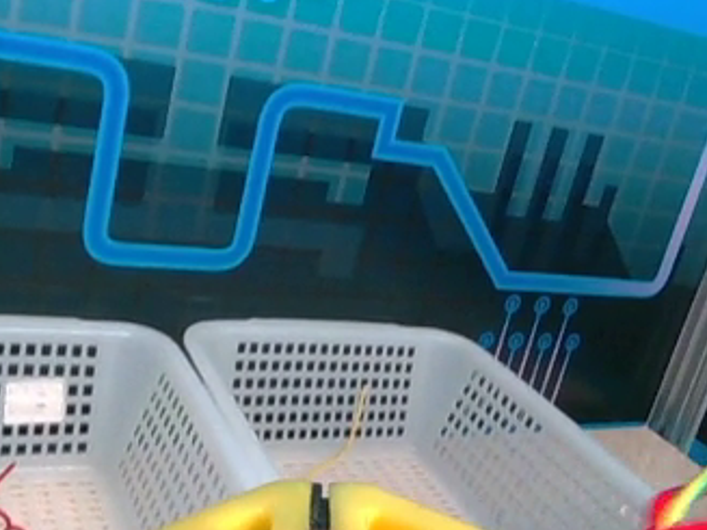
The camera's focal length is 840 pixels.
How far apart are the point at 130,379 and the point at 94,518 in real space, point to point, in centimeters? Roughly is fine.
Around 9 centimeters

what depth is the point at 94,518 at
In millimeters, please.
Around 548 millimeters

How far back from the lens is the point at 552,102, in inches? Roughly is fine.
Around 29 inches

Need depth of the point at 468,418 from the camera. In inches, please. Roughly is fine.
Around 28 inches

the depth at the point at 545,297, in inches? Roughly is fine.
Around 32 inches

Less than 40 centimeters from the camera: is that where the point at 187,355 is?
No

